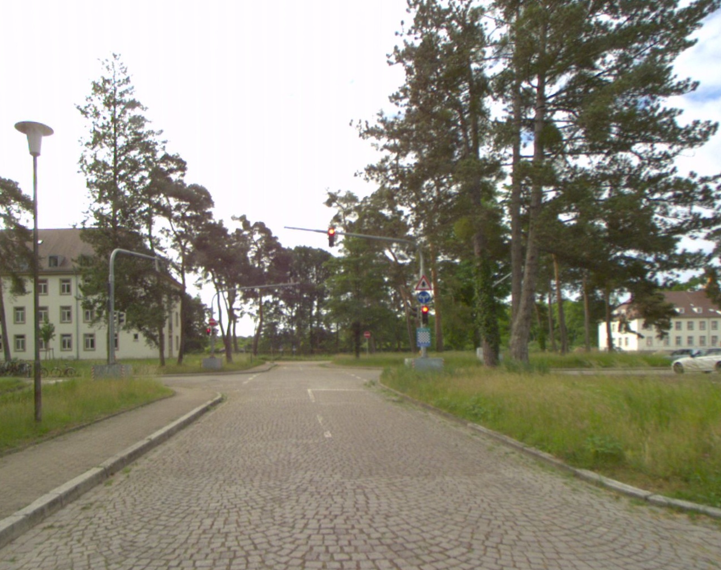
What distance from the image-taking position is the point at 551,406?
893 centimetres

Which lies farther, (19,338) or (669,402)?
(19,338)

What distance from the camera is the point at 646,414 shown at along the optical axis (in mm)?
8759

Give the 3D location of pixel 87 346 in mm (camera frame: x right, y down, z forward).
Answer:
(-34448, 7580, 59237)

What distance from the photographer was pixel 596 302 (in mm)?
83784

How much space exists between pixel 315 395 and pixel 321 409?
3763 mm

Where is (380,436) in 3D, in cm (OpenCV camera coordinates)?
(32, 289, 960)

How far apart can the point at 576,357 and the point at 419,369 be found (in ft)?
77.1

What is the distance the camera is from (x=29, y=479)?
18.6ft

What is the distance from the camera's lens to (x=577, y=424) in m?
8.32

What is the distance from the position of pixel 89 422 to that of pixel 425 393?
31.7 feet

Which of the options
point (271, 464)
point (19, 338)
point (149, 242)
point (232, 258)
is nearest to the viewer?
point (271, 464)

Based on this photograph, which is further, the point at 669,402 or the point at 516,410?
the point at 516,410

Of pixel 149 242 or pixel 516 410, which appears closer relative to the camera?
pixel 516 410

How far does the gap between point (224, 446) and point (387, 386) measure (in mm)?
12343

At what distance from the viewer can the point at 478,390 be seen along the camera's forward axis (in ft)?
38.7

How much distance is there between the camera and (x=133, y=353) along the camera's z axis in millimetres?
59895

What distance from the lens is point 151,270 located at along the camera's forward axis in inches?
1400

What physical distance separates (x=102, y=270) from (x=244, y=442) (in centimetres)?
3069

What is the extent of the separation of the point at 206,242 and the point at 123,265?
13801 millimetres

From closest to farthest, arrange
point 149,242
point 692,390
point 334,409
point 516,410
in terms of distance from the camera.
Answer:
point 692,390 → point 516,410 → point 334,409 → point 149,242

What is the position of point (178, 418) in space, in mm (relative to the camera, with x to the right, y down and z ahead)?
(-4458, 3207, 11566)

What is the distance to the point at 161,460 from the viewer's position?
25.1ft
